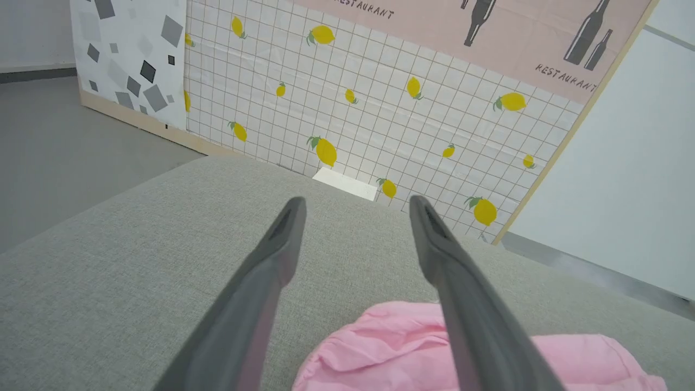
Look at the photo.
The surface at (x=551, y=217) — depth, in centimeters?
104.0 cm

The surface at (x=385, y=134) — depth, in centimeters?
90.0 cm

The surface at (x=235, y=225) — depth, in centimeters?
31.1 cm

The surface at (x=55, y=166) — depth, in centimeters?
85.0 cm

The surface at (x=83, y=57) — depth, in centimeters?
105.7 cm

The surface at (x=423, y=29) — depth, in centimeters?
75.1 cm

